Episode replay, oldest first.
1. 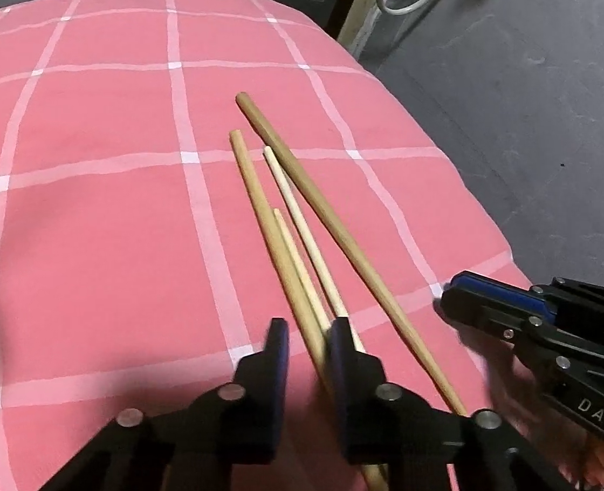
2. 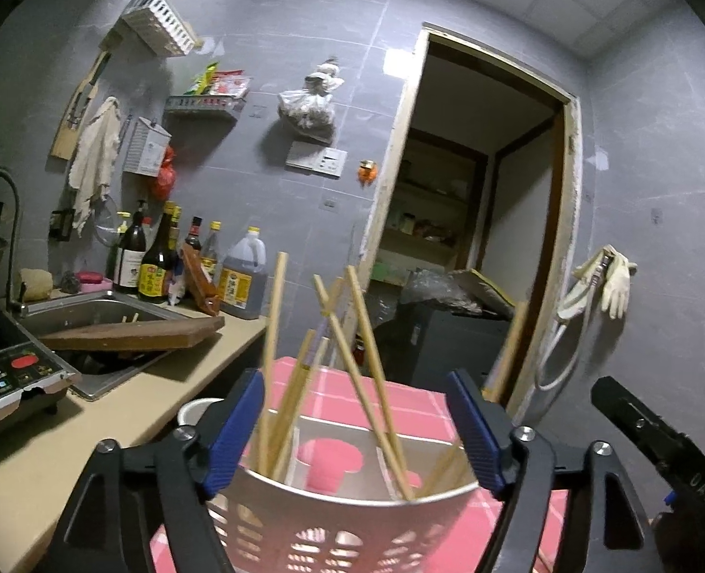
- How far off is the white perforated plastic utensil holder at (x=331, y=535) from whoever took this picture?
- 11.1 cm
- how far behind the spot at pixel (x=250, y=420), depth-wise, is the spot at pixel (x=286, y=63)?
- 70.0 cm
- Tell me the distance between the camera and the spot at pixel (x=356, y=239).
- 86.9 cm
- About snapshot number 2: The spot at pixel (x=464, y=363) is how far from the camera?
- 129.5 cm
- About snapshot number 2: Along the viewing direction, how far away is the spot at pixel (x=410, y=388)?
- 55.5 cm
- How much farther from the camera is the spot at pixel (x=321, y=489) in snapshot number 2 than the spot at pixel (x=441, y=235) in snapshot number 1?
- 5.5 cm
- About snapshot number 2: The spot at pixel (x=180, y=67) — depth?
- 65.9 cm
